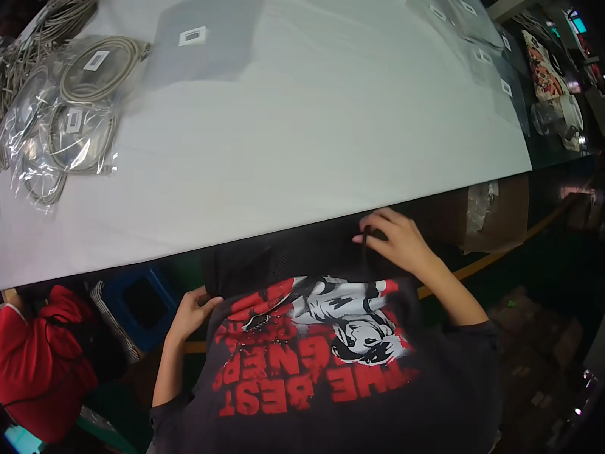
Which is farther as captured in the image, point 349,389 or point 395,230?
point 395,230

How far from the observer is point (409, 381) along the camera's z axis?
0.176 metres

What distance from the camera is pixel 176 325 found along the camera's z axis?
327 mm

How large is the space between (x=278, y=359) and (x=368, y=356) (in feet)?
0.323

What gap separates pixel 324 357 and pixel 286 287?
124 mm

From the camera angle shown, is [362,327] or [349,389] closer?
[349,389]

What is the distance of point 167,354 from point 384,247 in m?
0.394

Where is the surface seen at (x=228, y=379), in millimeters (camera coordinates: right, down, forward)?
(-82, 177, 215)

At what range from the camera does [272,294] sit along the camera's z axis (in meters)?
0.328

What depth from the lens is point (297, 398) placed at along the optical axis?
7.39 inches

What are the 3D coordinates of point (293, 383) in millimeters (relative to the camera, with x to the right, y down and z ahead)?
(-6, 162, 201)

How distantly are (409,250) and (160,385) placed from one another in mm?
464

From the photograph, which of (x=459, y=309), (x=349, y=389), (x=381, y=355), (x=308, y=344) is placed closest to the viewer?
(x=349, y=389)

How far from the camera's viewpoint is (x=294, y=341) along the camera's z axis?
0.805 ft

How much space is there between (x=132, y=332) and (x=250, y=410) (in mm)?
676

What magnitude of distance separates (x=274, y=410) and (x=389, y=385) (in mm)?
117

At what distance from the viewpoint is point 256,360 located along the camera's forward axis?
225 mm

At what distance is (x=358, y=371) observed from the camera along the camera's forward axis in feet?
0.662

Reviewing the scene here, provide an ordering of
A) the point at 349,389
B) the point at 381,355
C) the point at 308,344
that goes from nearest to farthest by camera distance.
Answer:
the point at 349,389
the point at 381,355
the point at 308,344

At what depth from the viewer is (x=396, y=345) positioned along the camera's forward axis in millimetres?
222

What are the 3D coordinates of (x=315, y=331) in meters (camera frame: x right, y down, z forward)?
(0.017, 0.125, 0.259)

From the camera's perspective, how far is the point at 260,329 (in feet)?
0.986
